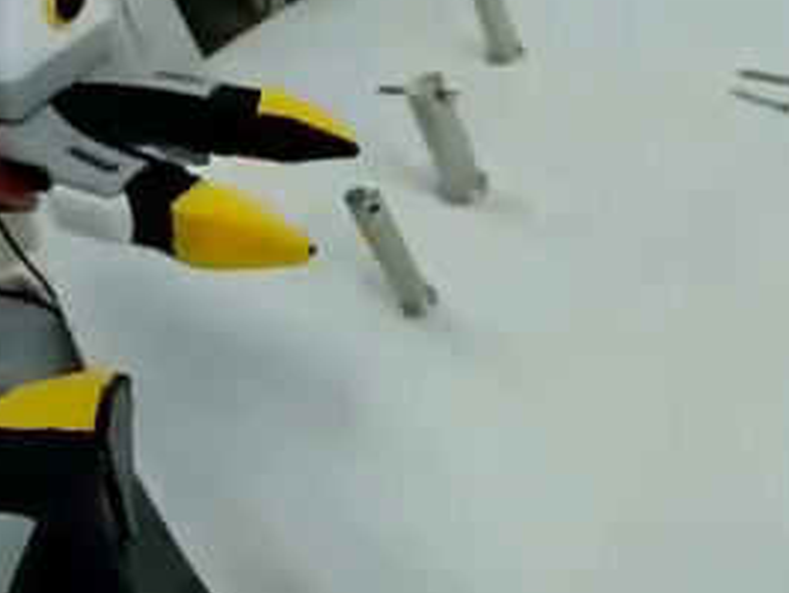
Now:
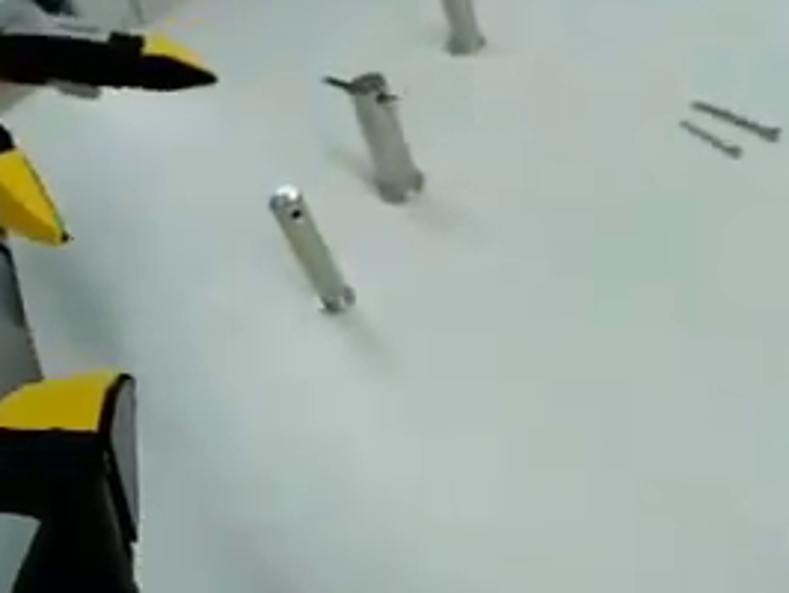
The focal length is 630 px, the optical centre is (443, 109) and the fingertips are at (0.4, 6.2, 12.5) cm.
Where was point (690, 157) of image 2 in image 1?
[745, 121]
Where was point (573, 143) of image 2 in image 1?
[629, 126]
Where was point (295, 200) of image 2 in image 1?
[371, 193]
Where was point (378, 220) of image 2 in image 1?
[448, 221]
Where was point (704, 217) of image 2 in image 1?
[763, 179]
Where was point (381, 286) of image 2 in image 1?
[459, 286]
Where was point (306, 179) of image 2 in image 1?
[377, 181]
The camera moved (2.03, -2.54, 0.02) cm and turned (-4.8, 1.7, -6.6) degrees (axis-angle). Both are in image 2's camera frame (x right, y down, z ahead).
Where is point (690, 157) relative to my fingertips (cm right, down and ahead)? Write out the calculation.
Same point in image 1: (745, 121)
Lens distortion: large, but it mostly cancels out here
Corrected for the turn = (745, 121) rotated by (4.8, -1.7, 6.6) degrees = (722, 102)
Parallax in y = 102 - 157 = -55 px
Pixels from centre = 102 - 109 = -7 px
Depth = (focal length * move down - pixels from centre * move ahead) / parallax = (630 * (-2.54) - (-7) * 0.02) / (-55) = (-1600.2 - (-0.14)) / (-55) = -1600.06 / (-55) = 29.1 cm
Right of the camera ≈ 12.1 cm
Down from the camera ≈ 2.4 cm
Offset = (right, down, depth) - fingertips = (12.1, 2.4, 29.1) - (0.4, 6.2, 12.5) = (11.7, -3.8, 16.6) cm
Between the fingers? no
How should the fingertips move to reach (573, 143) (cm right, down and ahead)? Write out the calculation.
Same point in image 1: (629, 126)
Lens distortion: small
Corrected for the turn = (629, 126) rotated by (4.8, -1.7, 6.6) degrees = (609, 93)
Parallax in y = 93 - 143 = -50 px
Pixels from centre = 93 - 109 = -16 px
Depth = (focal length * move down - pixels from centre * move ahead) / parallax = (630 * (-2.54) - (-16) * 0.02) / (-50) = (-1600.2 - (-0.32)) / (-50) = -1599.88 / (-50) = 32.0 cm
Right of the camera ≈ 6.8 cm
Down from the camera ≈ 1.8 cm
Offset = (right, down, depth) - fingertips = (6.8, 1.8, 32.0) - (0.4, 6.2, 12.5) = (6.4, -4.4, 19.5) cm
Between the fingers? no
